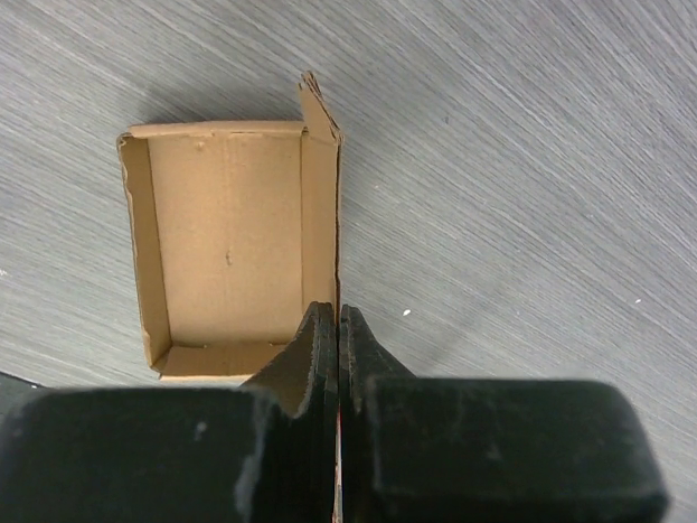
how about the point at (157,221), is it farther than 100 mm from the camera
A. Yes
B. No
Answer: A. Yes
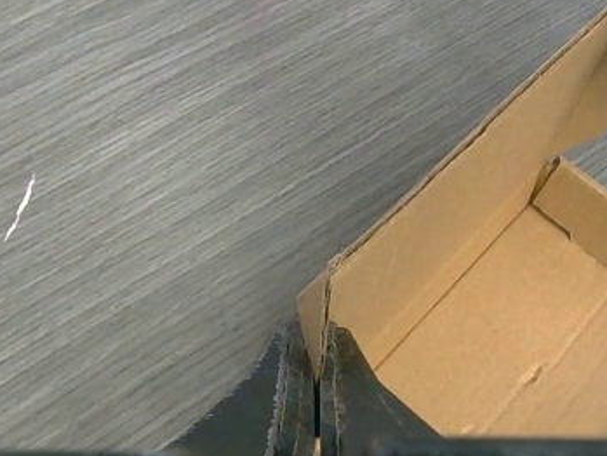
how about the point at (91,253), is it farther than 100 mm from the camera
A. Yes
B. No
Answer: A. Yes
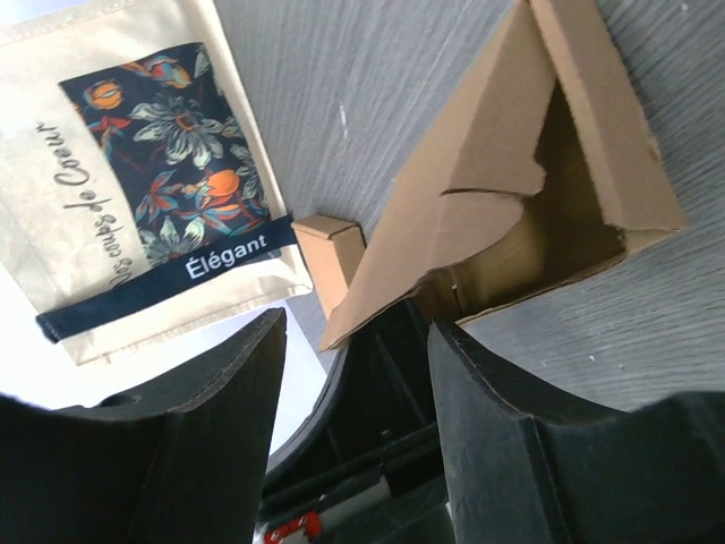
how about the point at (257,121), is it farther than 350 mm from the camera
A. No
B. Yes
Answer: B. Yes
